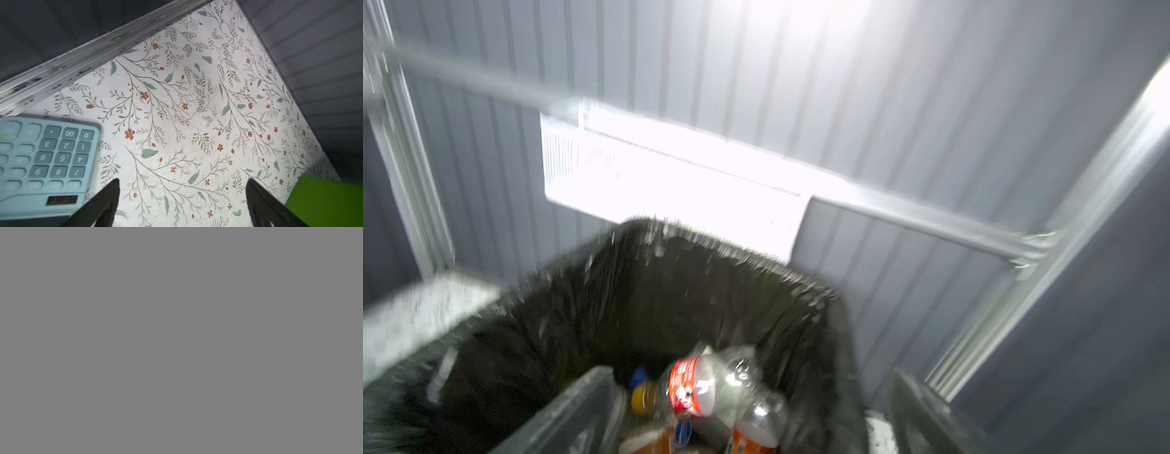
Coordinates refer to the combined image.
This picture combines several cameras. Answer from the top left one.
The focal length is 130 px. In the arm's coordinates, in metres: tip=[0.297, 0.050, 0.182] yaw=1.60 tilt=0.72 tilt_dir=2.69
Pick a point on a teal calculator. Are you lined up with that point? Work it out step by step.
Teal calculator: at (45, 157)
Spot straight below the gripper: (148, 156)
Error right in the picture ≈ -0.143 m
Error up in the picture ≈ 0.010 m
Picture right, in the arm's axes = (cos(yaw), sin(yaw)) = (cos(1.60), sin(1.60)) = (-0.029, 1.000)
Picture up, in the arm's axes = (-sin(yaw), cos(yaw)) = (-1.000, -0.029)
Move = error right · picture right + error up · picture up = -0.143 · (-0.029, 1.000) + 0.010 · (-1.000, -0.029) = (-0.006, -0.143) m
Goal = tip + move = (0.297, 0.050) + (-0.006, -0.143) = (0.291, -0.093) m
Length of the move = √((-0.006)² + (-0.143)²) = 0.143 m
Lined up (within 0.02 m)? 0.143 ≥ 0.02, so no
